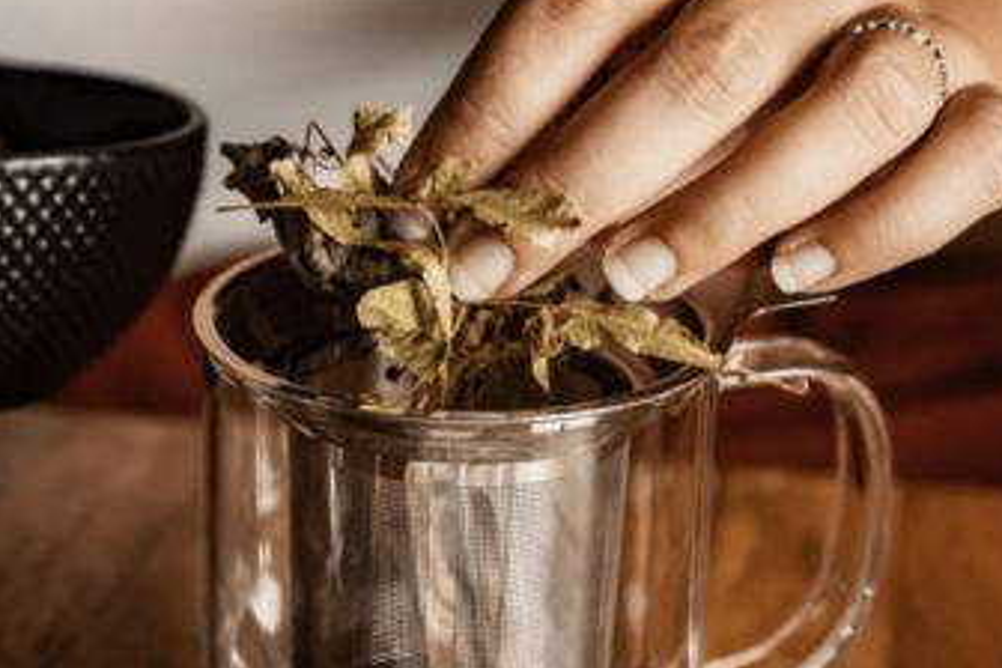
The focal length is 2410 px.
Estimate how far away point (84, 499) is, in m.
0.569
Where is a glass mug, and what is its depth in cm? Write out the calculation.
Location: (487, 594)
Edge pixels: (213, 642), (887, 529)
Size in the image = √((887 − 213)² + (642 − 529)²) = 683 px
Actual size ≈ 12.5 cm
Distance from the camera = focal length × actual size ÷ size in the image = 2410 × 12.5 ÷ 683 = 44.1 cm
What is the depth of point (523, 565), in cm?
42.8
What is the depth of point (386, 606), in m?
0.428
